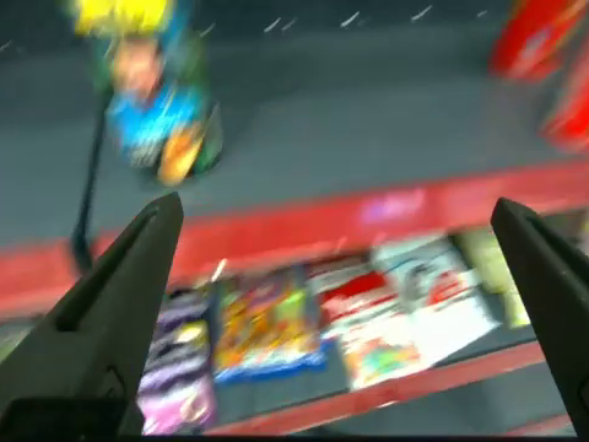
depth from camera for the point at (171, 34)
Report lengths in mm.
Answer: 220 millimetres, roughly.
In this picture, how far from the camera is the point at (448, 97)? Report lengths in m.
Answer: That's 0.393 metres.
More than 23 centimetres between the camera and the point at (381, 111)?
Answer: Yes.
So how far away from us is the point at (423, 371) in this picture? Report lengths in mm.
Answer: I'd estimate 622 millimetres.
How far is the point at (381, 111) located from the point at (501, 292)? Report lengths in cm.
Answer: roughly 49.6 centimetres
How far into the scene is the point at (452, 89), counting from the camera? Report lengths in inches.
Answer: I'd estimate 15.9 inches.
